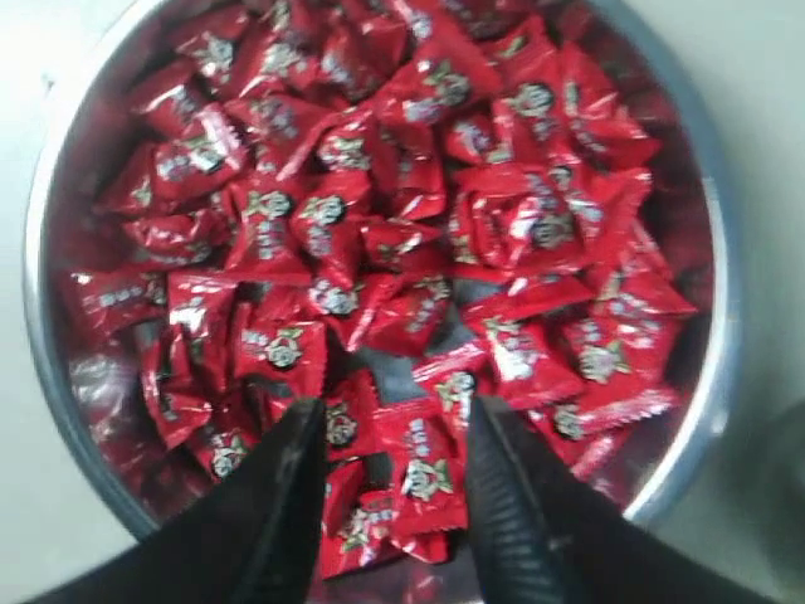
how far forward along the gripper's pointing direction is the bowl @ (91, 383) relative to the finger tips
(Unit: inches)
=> 3.7 in
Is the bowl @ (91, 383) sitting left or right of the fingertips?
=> left
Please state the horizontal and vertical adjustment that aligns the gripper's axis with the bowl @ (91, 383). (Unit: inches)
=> 4.3 in left, 1.6 in down
